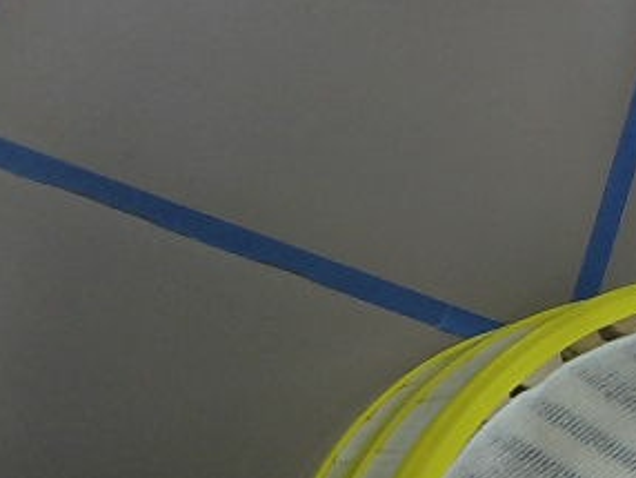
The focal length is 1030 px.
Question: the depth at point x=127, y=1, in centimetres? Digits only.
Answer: 37.6

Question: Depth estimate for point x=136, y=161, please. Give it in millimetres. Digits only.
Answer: 366

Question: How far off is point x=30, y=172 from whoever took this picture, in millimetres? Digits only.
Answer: 359

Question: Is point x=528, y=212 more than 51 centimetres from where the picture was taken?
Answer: nope

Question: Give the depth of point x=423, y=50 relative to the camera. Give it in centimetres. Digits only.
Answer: 39.2

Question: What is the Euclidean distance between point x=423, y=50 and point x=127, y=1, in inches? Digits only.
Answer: 4.3

